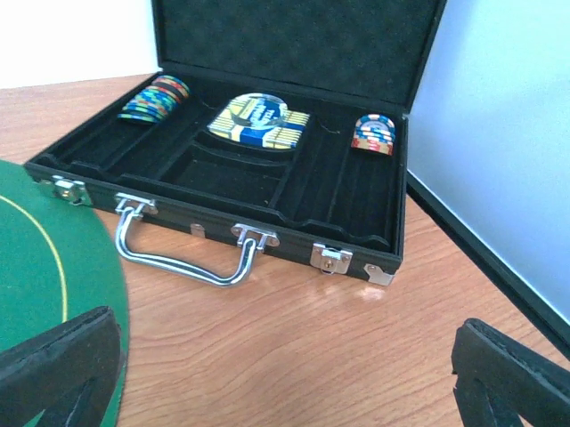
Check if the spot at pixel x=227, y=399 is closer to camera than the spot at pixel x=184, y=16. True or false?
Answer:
true
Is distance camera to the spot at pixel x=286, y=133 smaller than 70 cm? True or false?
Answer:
true
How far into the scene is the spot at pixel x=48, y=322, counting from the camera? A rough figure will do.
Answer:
Approximately 21 cm.
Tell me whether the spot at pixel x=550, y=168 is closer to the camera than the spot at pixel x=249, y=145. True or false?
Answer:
true
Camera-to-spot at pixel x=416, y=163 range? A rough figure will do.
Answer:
It's roughly 42 cm from the lens.
